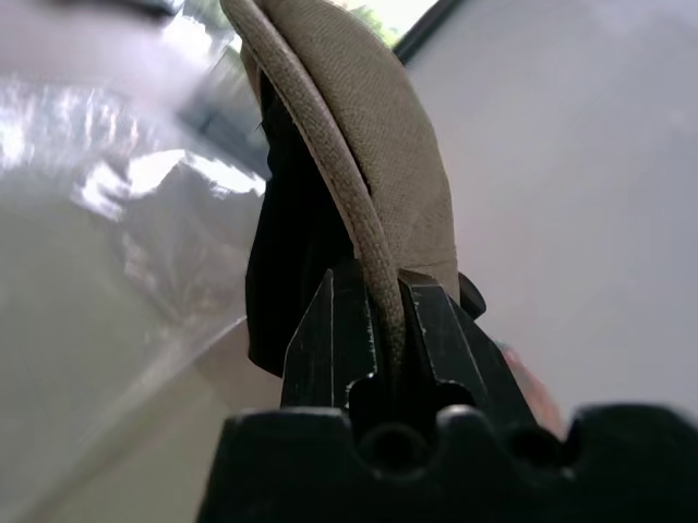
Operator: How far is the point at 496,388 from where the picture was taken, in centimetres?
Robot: Around 6.4 centimetres
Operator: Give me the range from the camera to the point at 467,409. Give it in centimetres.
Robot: Around 6.4 centimetres
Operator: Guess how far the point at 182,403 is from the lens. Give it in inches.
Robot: Around 9.5 inches
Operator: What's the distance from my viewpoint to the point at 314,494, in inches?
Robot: Around 2.0 inches
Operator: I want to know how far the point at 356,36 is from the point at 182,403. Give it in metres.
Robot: Around 0.213 metres
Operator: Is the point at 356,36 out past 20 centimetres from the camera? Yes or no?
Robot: No
